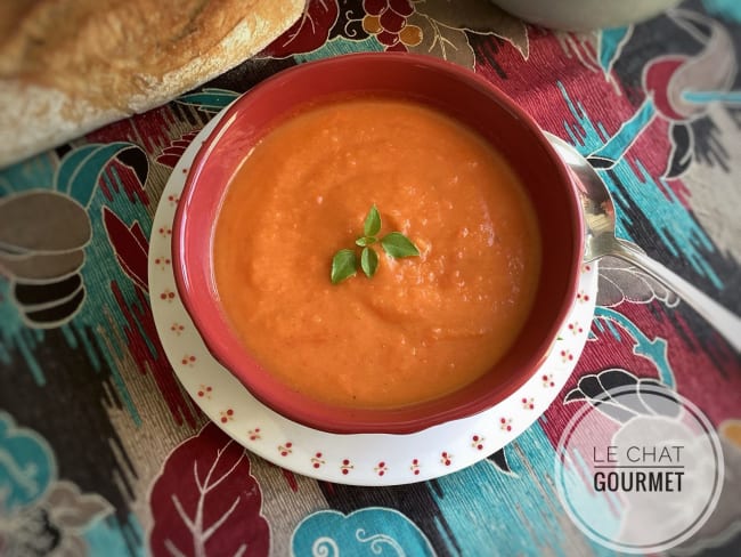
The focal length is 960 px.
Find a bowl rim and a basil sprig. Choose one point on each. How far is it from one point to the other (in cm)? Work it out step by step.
Bowl rim: pixel (369, 416), depth: about 38.5 cm
Basil sprig: pixel (368, 252), depth: about 40.8 cm
Offset in the image plane: about 6.6 cm
Depth offset = 40.8 - 38.5 = 2.3 cm
Straight-line distance = sqrt(offset in the image plane^2 + depth offset^2) = sqrt(6.6^2 + 2.3^2) = 7.0 cm
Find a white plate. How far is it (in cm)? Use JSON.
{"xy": [324, 444], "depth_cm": 40.3}
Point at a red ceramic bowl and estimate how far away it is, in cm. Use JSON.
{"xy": [442, 97], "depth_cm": 44.1}
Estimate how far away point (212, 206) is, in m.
0.425
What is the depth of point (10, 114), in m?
0.397
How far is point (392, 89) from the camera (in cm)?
44.4
